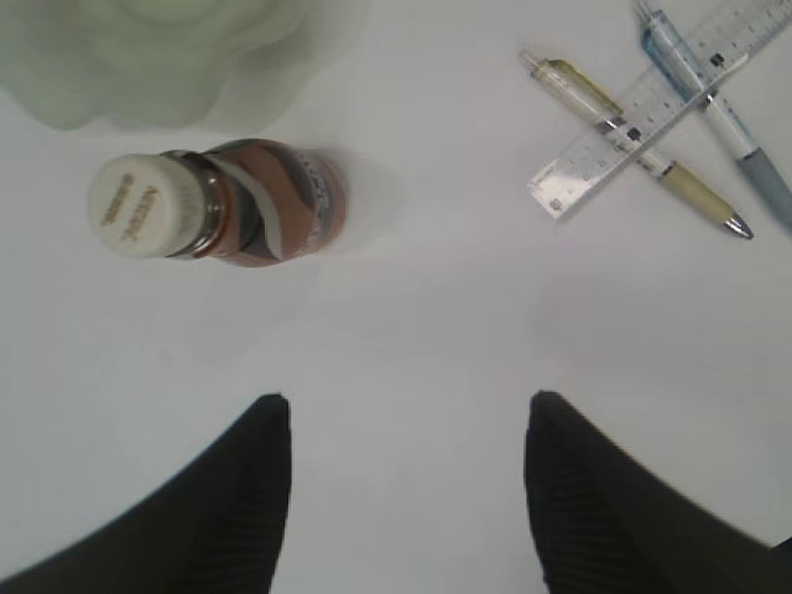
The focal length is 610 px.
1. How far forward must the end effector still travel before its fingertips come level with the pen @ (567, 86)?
0.220 metres
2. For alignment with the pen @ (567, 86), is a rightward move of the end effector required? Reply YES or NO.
YES
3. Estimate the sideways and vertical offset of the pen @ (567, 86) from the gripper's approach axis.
right 0.082 metres, then up 0.052 metres
